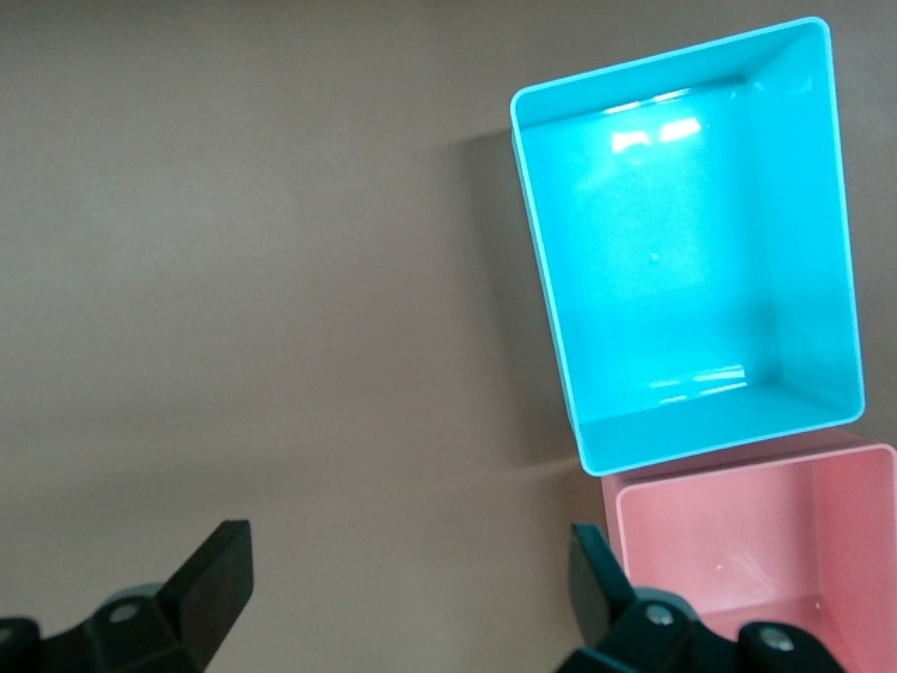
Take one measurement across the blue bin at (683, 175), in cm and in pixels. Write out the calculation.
Real size ≈ 31.7 cm
Opposite edges: (664, 53), (743, 442)
Apparent size = sqrt((743 - 664)^2 + (442 - 53)^2) = 397 px
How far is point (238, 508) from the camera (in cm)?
57.6
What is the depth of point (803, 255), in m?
0.470
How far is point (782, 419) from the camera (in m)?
0.466
